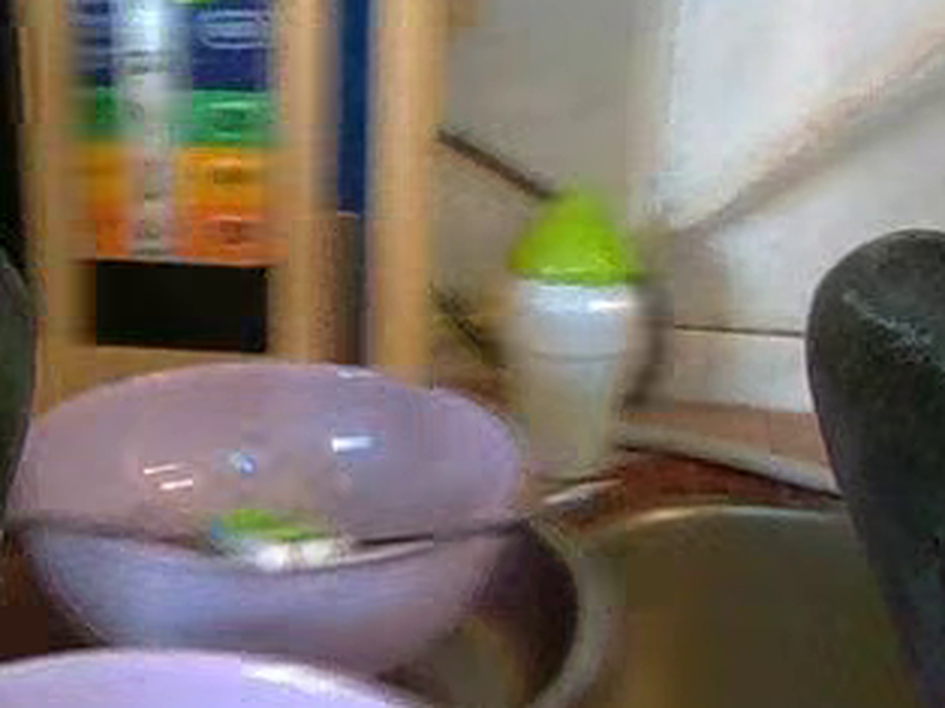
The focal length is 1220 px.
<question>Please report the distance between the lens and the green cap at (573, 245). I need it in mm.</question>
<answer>about 460 millimeters</answer>
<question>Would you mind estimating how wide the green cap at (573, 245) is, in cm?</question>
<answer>about 4.0 centimeters</answer>
